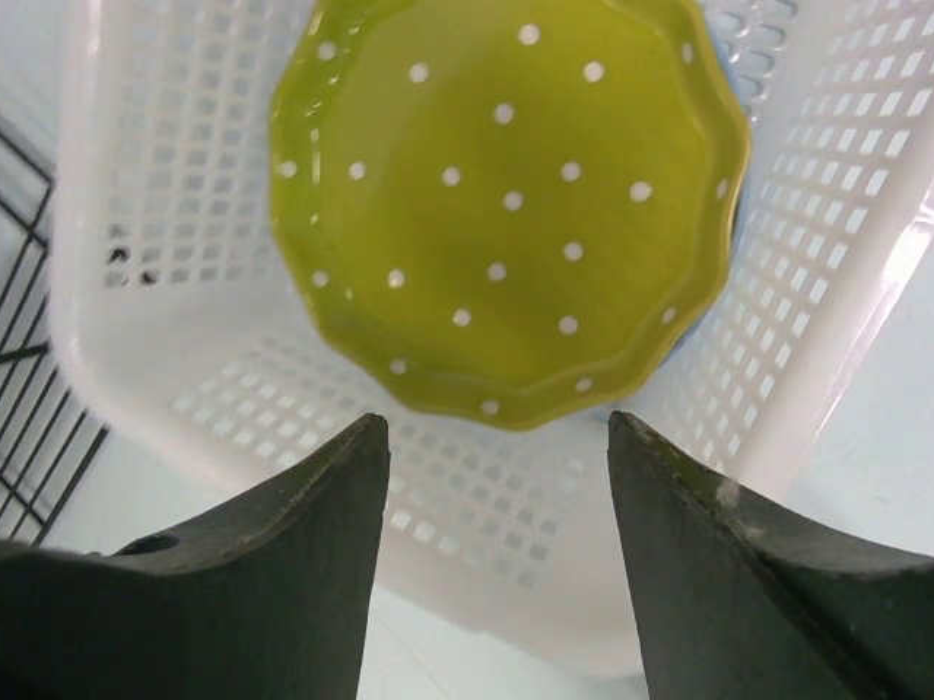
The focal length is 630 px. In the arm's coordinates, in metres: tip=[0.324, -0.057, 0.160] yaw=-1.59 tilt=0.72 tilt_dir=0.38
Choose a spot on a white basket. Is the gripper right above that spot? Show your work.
White basket: pixel (883, 80)
Where the gripper would land: (590, 332)
Offset right in the picture: about 0.089 m
Offset up in the picture: about 0.087 m
Picture right, in the arm's axes = (cos(yaw), sin(yaw)) = (cos(-1.59), sin(-1.59)) = (-0.019, -1.000)
Picture up, in the arm's axes = (-sin(yaw), cos(yaw)) = (1.000, -0.019)
Move = offset right * picture right + offset up * picture up = 0.089 * (-0.019, -1.000) + 0.087 * (1.000, -0.019) = (0.085, -0.091) m
New position = tip + move = (0.324, -0.057) + (0.085, -0.091) = (0.409, -0.148) m
Length of the move = sqrt(0.085^2 + (-0.091)^2) = 0.125 m
Lined up (within 0.02 m)? 0.125 >= 0.02, so no
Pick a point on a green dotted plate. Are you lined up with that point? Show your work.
Green dotted plate: pixel (510, 134)
Where the gripper would land: (590, 332)
Offset right in the picture: about -0.035 m
Offset up in the picture: about 0.078 m
Picture right, in the arm's axes = (cos(yaw), sin(yaw)) = (cos(-1.59), sin(-1.59)) = (-0.019, -1.000)
Picture up, in the arm's axes = (-sin(yaw), cos(yaw)) = (1.000, -0.019)
Move = offset right * picture right + offset up * picture up = -0.035 * (-0.019, -1.000) + 0.078 * (1.000, -0.019) = (0.079, 0.034) m
New position = tip + move = (0.324, -0.057) + (0.079, 0.034) = (0.403, -0.023) m
Length of the move = sqrt(0.079^2 + 0.034^2) = 0.086 m
Lined up (within 0.02 m)? 0.086 >= 0.02, so no
